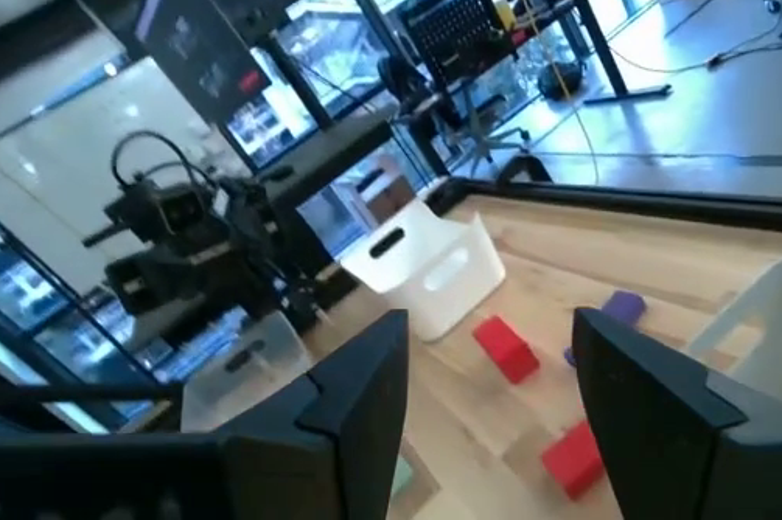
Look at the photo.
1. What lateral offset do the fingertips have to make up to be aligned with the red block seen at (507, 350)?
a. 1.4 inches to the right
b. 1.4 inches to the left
a
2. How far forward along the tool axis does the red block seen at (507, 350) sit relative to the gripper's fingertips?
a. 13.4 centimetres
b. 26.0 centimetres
b
